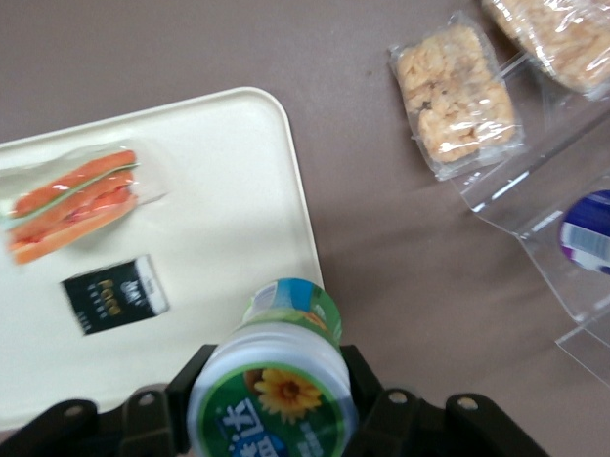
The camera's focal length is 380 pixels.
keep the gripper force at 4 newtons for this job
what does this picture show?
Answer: a gripper with a white and green container over a table that has a white tray, some packaged food and a clear plastic container.
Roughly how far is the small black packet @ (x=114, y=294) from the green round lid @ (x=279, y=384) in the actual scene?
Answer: 10 in
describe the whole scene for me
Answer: a white tray sits on a brownish-grey surface with a wrapped sandwich-like item and a small black packet on it. a black gripper at the bottom has a white container with a green flower label. on the right there are wrapped crackers and a clear plastic container with a blue and purple label.
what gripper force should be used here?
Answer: 4 newtons
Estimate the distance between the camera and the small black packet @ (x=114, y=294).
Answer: 13 in
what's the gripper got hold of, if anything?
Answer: it's holding a white container with a green label that has a yellow flower on it.
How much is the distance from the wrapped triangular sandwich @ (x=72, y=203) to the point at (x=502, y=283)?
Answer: 14 in
